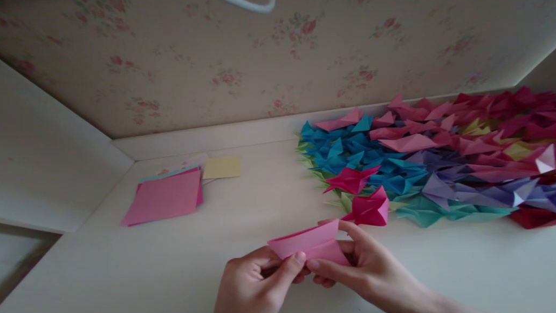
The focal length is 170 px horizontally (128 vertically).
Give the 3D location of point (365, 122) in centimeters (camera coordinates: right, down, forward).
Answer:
(22.0, -10.9, 42.0)

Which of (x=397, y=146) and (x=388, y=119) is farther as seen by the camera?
(x=388, y=119)

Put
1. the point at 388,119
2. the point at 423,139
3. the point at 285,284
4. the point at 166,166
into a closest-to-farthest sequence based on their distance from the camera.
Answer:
the point at 285,284
the point at 423,139
the point at 388,119
the point at 166,166

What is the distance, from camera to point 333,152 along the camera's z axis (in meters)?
0.38

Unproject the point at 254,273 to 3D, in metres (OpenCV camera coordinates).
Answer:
(-0.025, 0.166, 0.164)

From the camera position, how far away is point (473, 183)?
28.4 cm

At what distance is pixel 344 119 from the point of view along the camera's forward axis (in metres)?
0.42

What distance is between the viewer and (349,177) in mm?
303

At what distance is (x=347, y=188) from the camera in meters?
0.30

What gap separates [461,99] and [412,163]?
0.35 meters

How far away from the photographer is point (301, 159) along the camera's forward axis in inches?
16.99

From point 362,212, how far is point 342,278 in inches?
5.15

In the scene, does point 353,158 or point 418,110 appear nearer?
point 353,158

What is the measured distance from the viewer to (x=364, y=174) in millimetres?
293

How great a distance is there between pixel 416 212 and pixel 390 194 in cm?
5.1

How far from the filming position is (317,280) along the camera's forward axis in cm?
17.6

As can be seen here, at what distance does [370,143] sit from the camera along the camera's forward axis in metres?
0.39

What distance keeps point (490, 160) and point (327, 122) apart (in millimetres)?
325

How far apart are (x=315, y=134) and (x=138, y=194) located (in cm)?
48.2

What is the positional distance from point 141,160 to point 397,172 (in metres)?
0.74

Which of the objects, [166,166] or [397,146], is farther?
[166,166]

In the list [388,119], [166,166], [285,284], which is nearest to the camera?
[285,284]

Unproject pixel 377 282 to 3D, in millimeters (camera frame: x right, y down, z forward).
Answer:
(98, 162, 144)
